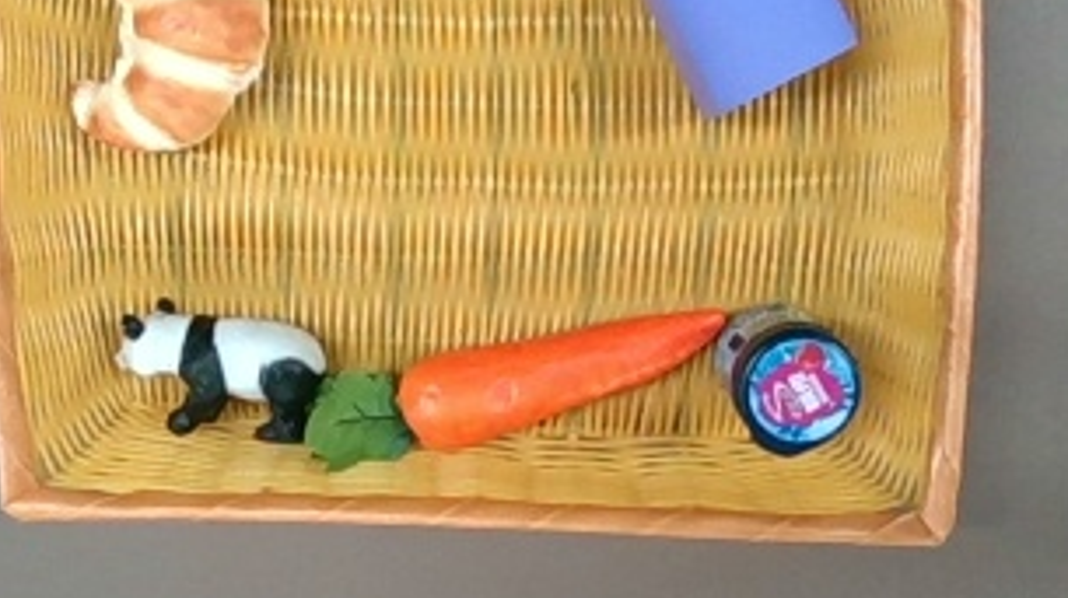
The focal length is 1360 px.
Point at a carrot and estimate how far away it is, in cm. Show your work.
Position in the image: (463, 400)
Edges: (399, 410), (691, 355)
Size in the image = √((691 - 399)² + (410 - 355)²) = 297 px
Actual size ≈ 12.8 cm
Distance from the camera = focal length × actual size / size in the image = 1360 × 12.8 / 297 = 58.6 cm
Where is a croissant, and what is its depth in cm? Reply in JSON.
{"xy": [190, 1], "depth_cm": 54.0}
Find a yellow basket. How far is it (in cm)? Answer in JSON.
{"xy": [470, 155], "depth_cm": 59.5}
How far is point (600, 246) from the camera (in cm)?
59.9
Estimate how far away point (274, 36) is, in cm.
58.8
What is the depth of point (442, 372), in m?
0.583
